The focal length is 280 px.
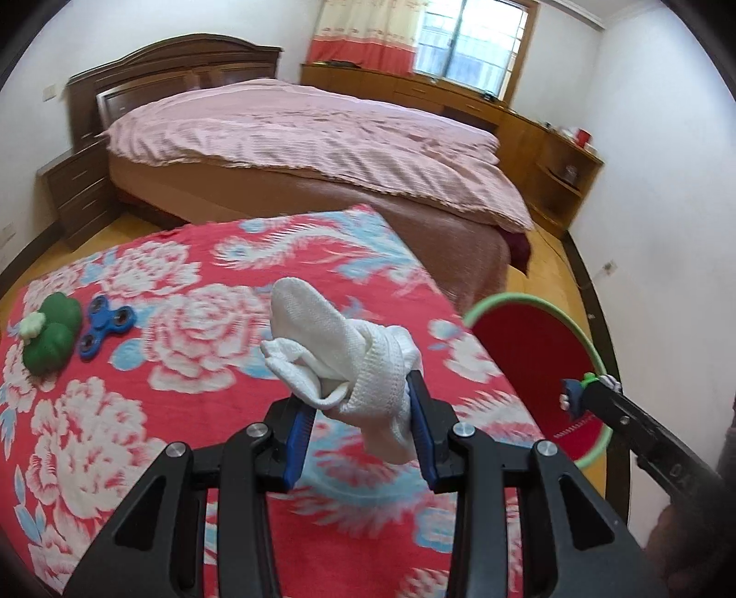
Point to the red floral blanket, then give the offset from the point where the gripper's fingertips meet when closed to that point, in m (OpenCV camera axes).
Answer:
(184, 350), offset (-0.143, 0.002, 0.060)

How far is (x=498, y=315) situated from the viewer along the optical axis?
13.72 inches

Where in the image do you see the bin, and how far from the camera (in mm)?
(529,350), 381 mm

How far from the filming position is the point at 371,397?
0.304ft

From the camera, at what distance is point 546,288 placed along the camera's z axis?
4.519ft

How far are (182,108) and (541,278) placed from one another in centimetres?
227.3

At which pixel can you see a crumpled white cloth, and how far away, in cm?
(341, 350), 9.6 cm

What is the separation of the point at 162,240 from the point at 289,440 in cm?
32.1

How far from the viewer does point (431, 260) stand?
69.4cm

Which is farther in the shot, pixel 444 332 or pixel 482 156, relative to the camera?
pixel 482 156

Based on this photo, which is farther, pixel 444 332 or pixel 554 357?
pixel 554 357

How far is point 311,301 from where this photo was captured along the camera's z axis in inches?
3.95

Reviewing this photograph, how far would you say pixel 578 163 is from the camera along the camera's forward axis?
1.639m

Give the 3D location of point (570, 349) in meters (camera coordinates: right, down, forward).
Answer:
(0.301, 0.067, 0.332)

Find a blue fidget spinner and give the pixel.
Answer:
[104, 327]

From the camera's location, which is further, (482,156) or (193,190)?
(482,156)

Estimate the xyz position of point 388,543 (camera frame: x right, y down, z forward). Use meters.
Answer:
(0.015, 0.145, 0.126)

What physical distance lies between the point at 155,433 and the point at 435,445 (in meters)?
0.185

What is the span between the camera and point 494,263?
2.212ft

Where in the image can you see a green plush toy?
(51, 329)

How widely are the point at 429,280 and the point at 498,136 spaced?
2.785 metres

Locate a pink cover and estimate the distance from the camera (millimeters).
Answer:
[299, 134], 769 millimeters

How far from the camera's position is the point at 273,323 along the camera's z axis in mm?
106
